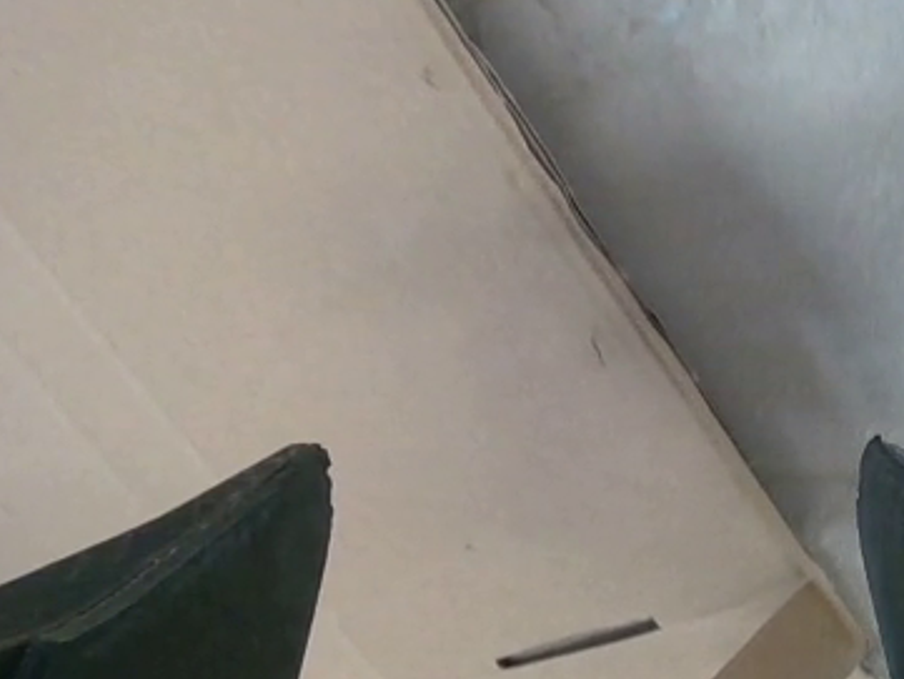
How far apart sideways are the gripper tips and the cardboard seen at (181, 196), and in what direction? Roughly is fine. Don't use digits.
Left by nine centimetres
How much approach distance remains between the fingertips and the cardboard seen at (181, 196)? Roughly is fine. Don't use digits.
Eight centimetres
